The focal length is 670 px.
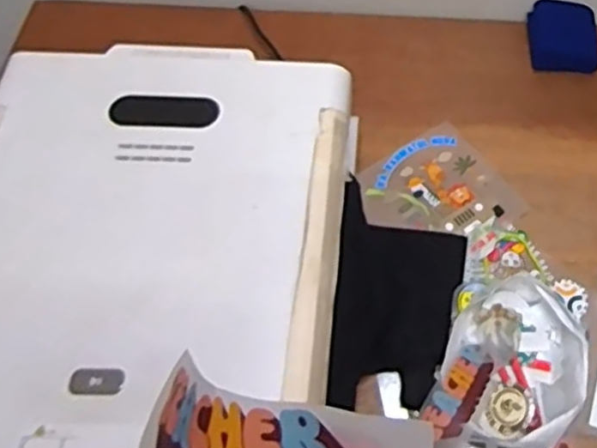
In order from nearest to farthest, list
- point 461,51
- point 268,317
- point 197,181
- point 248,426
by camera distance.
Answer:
point 248,426 → point 268,317 → point 197,181 → point 461,51

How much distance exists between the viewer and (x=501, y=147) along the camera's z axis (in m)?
0.944

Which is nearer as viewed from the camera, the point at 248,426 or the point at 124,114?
the point at 248,426

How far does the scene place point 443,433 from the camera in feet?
2.452

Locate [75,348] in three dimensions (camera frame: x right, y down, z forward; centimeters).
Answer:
(-20.1, 11.3, 72.1)

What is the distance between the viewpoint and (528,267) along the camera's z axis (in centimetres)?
85.5

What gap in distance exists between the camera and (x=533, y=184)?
35.75 inches

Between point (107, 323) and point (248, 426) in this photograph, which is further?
point (107, 323)

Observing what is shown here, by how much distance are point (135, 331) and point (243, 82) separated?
30.2 cm

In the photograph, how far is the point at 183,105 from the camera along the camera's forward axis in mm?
823

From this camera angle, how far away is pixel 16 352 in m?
0.731

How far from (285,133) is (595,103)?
511 mm

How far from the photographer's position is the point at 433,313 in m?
0.845

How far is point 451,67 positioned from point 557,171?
0.248 meters

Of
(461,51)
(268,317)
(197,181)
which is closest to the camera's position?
(268,317)

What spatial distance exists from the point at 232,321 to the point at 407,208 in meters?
0.320

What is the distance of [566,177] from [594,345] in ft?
0.806

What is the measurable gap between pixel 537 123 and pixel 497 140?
0.239ft

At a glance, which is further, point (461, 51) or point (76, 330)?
point (461, 51)

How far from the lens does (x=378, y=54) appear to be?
3.438 feet

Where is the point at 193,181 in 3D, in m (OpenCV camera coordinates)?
(-0.107, -0.051, 0.778)

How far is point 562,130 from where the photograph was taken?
0.942 m

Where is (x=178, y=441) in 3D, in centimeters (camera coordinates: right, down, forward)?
(-5.5, 10.8, 37.6)
